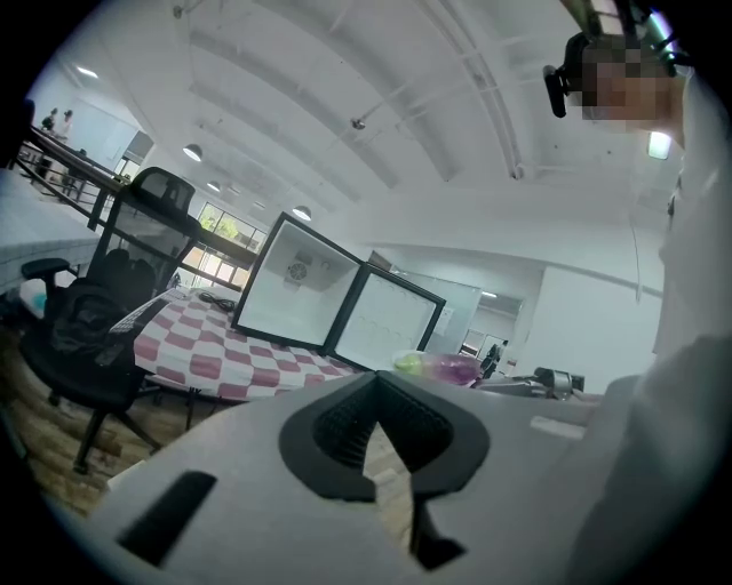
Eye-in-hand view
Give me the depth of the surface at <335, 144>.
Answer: Its depth is about 294.2 centimeters.
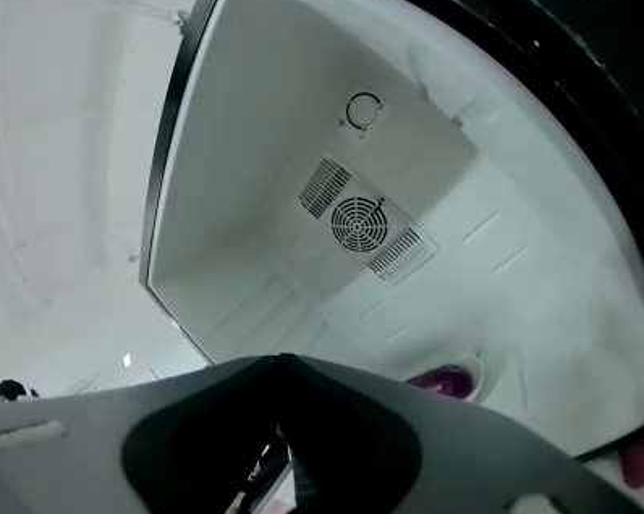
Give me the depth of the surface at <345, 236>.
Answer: Its depth is about 39.1 centimeters.
